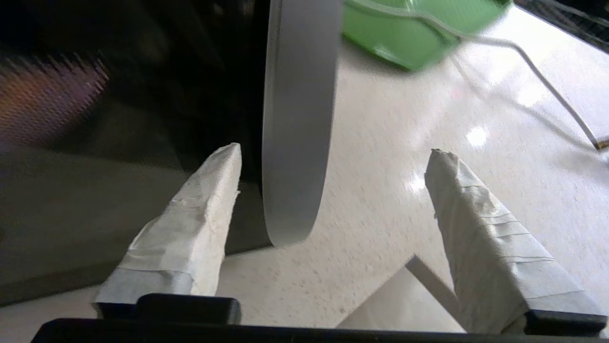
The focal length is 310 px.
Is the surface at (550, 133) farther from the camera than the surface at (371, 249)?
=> yes
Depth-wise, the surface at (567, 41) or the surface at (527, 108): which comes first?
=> the surface at (527, 108)
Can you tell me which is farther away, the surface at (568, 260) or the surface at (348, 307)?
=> the surface at (568, 260)
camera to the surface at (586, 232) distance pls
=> 34.0 centimeters
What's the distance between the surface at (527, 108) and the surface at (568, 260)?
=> 22.4 centimeters
